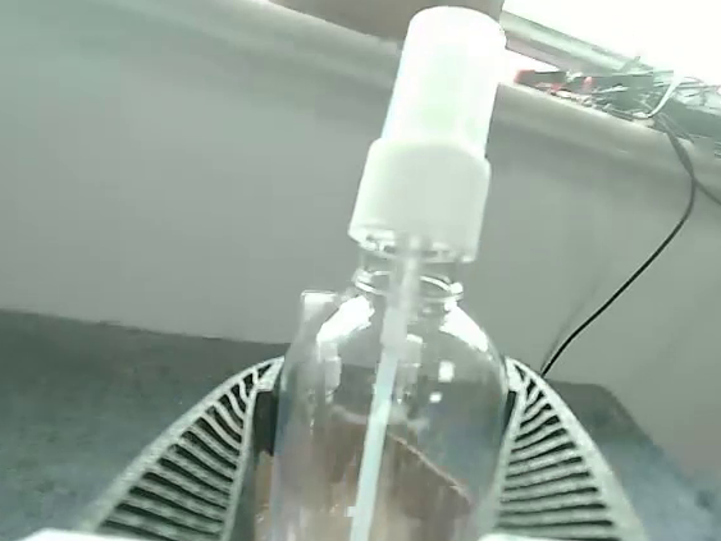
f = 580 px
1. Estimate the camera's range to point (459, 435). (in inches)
That's 4.2 in.
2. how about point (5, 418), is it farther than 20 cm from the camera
yes
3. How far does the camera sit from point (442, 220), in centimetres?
The depth is 10.3 cm.
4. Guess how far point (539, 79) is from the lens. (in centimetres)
Close to 48.6 cm.
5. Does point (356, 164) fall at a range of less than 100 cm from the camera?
yes
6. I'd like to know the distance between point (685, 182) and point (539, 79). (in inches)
My estimate is 7.3 in.
